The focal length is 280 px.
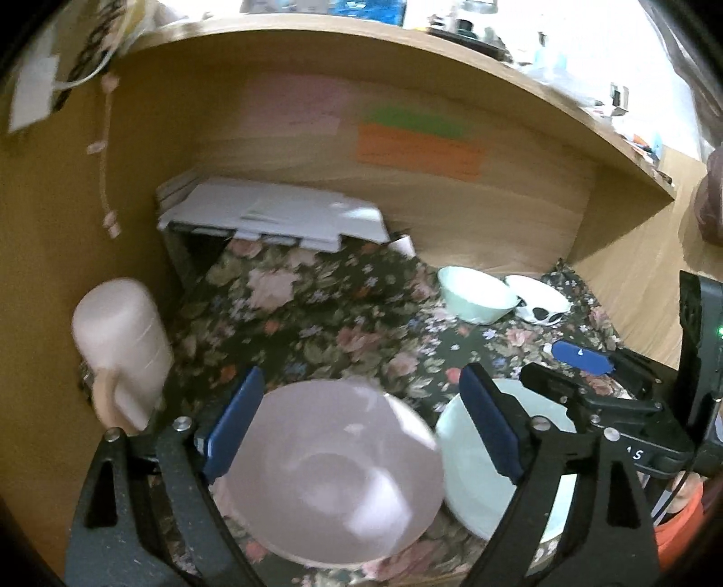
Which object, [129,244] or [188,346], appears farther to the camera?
[188,346]

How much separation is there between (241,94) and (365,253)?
29.9 centimetres

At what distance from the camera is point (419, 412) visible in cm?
27.4

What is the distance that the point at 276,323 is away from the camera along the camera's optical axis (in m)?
0.344

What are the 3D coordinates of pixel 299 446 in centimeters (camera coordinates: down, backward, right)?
(13.6, -21.0, -5.3)

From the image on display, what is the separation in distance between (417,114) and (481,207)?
202mm

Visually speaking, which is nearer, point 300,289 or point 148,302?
point 148,302

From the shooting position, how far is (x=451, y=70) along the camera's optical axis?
23.8 centimetres

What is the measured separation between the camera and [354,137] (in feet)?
1.198

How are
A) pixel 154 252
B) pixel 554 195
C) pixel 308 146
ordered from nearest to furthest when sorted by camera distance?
pixel 154 252, pixel 308 146, pixel 554 195

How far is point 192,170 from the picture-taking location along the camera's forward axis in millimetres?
347

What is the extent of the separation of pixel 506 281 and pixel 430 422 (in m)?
0.333

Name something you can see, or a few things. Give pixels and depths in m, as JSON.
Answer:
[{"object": "pale pink bowl", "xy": [330, 479], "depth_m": 0.195}]

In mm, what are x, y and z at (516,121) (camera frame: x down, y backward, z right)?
(-284, -351, 262)

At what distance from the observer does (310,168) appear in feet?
1.261

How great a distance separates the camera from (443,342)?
37.4 cm

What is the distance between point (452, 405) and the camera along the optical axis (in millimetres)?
246

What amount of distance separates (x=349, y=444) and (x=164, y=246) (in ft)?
1.047
